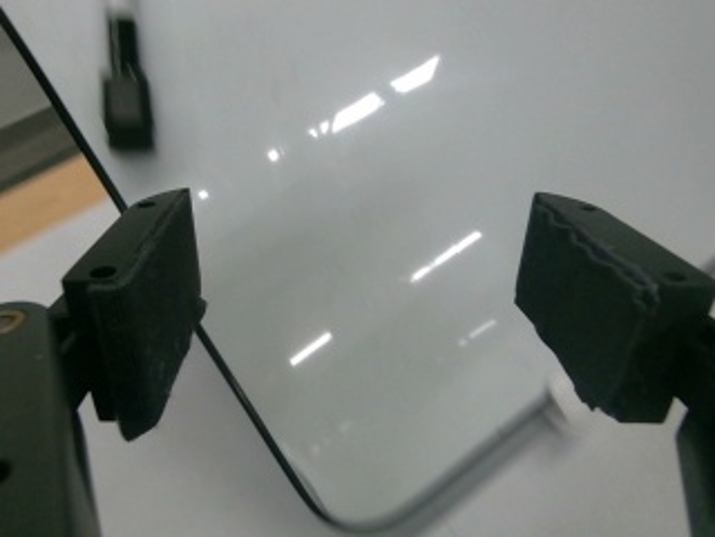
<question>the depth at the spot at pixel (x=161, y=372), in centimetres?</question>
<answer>8.5</answer>
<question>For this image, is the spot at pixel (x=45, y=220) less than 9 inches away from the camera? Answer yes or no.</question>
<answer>No.</answer>
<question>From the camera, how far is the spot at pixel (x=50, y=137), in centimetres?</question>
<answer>148.1</answer>
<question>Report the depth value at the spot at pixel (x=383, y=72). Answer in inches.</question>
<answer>7.8</answer>
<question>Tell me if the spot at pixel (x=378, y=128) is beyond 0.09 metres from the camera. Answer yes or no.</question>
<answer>Yes.</answer>
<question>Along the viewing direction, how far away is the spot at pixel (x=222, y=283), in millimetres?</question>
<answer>177</answer>
